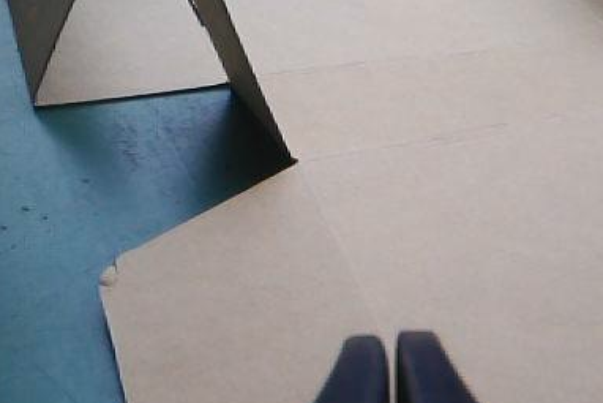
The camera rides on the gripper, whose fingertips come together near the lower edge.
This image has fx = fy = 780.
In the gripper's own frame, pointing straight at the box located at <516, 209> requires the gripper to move down.
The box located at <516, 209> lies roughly 29 centimetres from the fingertips.
